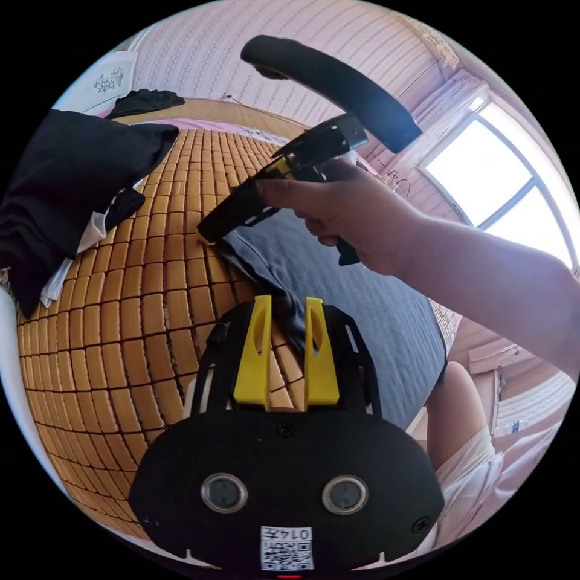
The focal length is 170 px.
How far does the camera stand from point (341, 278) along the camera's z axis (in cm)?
30.7

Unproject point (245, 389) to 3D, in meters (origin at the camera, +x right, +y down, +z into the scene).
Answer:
(-0.020, 0.039, 0.062)

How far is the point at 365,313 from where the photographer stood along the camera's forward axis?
11.78 inches

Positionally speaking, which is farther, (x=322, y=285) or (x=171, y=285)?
(x=322, y=285)

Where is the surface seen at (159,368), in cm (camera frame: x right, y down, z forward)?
(-13.5, 7.4, 12.9)

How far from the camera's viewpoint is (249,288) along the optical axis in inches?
8.49

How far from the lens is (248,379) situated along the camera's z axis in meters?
0.07

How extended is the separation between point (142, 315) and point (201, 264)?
9.6cm

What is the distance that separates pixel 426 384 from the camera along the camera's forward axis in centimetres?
31.1

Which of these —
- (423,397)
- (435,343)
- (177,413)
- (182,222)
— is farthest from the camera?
(435,343)

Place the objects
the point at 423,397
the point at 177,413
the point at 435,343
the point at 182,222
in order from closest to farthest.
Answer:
the point at 177,413 < the point at 182,222 < the point at 423,397 < the point at 435,343

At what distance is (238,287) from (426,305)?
1.936ft

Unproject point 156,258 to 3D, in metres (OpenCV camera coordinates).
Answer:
(-0.177, -0.047, 0.173)

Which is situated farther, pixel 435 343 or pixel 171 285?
pixel 435 343

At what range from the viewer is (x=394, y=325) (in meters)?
0.33

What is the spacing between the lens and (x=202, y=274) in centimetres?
19.3

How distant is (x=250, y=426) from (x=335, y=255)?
0.33 meters

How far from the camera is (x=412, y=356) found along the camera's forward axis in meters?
0.32

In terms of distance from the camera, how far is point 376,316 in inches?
12.23

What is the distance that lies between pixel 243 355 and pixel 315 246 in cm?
27.6

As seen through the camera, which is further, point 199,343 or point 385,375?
point 385,375

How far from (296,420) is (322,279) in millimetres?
248

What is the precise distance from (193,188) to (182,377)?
0.31 metres
